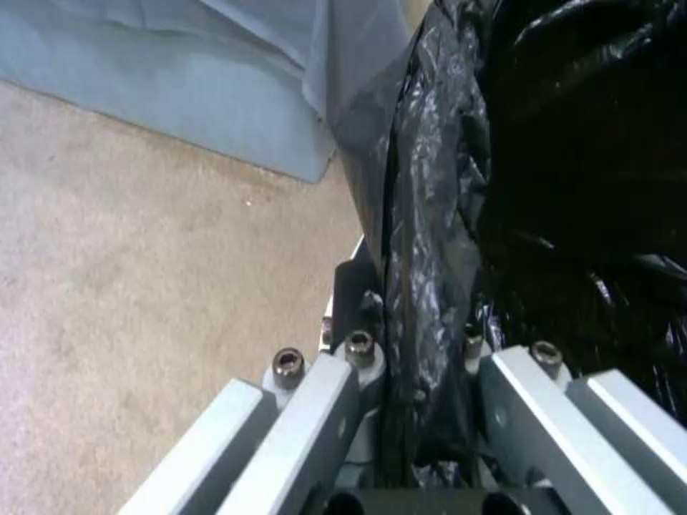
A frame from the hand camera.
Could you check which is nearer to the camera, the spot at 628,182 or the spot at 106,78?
spot at 628,182
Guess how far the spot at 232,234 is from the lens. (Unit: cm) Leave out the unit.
52.0
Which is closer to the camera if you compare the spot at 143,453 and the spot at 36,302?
spot at 143,453
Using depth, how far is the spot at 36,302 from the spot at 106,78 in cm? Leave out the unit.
27.3
